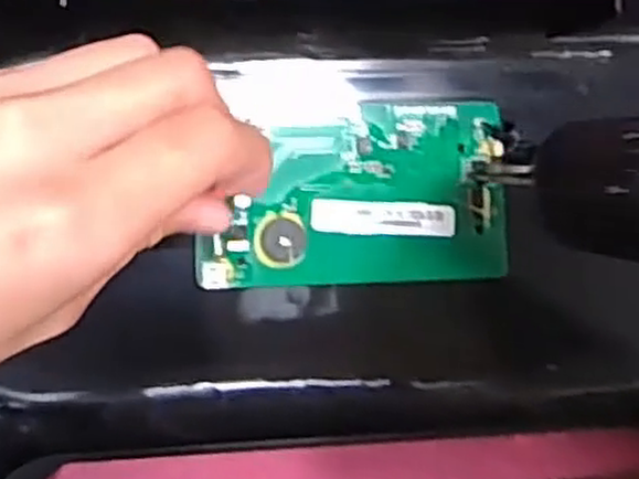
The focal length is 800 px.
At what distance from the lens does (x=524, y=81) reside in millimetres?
283

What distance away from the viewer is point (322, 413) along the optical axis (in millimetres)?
281

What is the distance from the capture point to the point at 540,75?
283 mm

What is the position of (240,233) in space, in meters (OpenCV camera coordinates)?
(-0.027, -0.002, 0.267)

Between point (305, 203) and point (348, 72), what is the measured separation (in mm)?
49

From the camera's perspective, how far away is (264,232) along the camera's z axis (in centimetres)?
26.9

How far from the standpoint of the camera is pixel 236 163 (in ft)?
0.622

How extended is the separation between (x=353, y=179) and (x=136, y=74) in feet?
0.369

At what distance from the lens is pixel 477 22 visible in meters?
0.296

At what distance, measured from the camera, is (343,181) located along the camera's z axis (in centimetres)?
27.8

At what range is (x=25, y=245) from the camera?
155mm

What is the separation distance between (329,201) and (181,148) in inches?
4.18

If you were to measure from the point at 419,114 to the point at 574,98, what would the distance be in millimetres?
49

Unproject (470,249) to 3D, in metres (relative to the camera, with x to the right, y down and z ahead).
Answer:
(0.050, 0.002, 0.292)

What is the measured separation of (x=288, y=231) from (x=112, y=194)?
113mm

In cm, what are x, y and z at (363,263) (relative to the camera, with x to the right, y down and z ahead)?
(1.4, 0.7, 28.4)

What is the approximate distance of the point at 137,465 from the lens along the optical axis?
27.4cm
